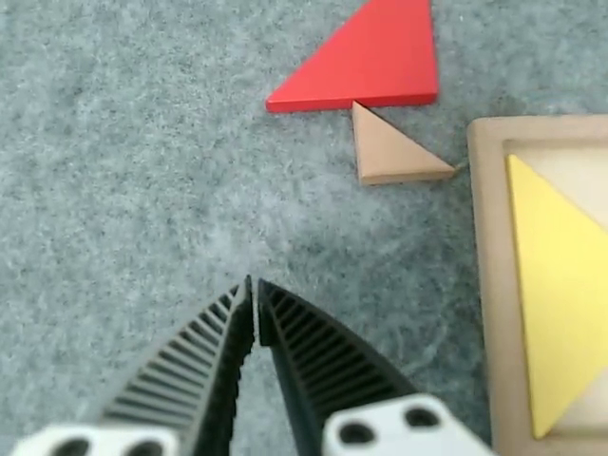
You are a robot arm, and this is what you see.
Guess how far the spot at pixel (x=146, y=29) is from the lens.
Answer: 199 mm
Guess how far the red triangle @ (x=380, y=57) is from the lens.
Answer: 176 mm
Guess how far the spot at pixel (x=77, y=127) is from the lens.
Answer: 193 mm
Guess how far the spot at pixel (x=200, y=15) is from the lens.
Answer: 198 mm
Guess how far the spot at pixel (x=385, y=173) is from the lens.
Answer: 166 mm
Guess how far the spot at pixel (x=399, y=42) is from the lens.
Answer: 177 mm
